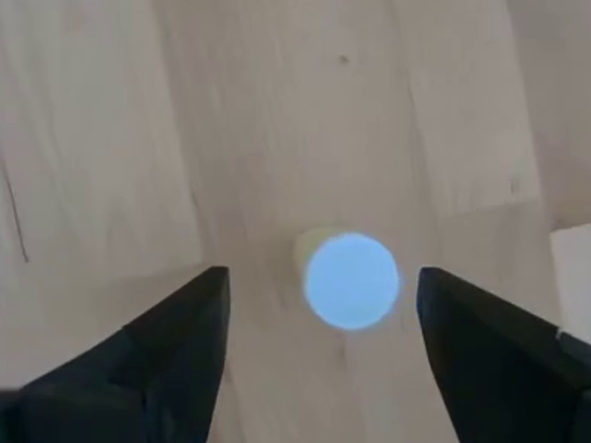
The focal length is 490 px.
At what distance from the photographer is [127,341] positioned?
0.230 feet

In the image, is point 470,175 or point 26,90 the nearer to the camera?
point 26,90

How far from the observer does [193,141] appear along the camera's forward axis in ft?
0.616

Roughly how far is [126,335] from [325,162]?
0.134 meters

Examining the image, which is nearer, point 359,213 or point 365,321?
point 365,321

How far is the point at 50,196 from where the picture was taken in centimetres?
18.3

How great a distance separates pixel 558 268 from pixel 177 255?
0.519 feet

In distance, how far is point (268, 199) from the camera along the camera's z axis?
0.631 feet

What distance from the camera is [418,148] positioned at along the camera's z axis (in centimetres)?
19.8

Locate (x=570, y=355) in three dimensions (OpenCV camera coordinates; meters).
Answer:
(0.039, 0.019, 0.069)

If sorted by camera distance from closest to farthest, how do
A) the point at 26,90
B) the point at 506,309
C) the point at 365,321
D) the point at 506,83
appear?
1. the point at 506,309
2. the point at 365,321
3. the point at 26,90
4. the point at 506,83

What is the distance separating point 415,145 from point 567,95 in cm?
6.9

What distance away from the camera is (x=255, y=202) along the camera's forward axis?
0.192m

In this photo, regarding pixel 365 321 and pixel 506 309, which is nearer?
pixel 506 309

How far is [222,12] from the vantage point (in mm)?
187

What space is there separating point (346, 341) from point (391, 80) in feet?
0.352

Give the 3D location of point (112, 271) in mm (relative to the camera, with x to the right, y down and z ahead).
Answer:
(-71, 19, 187)

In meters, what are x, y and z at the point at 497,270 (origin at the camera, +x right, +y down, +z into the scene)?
(0.084, 0.020, 0.204)

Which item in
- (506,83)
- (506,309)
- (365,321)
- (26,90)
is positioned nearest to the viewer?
(506,309)

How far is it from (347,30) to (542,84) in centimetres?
8.5

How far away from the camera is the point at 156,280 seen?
0.619 ft

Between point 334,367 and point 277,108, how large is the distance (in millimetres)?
106

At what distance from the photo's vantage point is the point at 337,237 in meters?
0.134
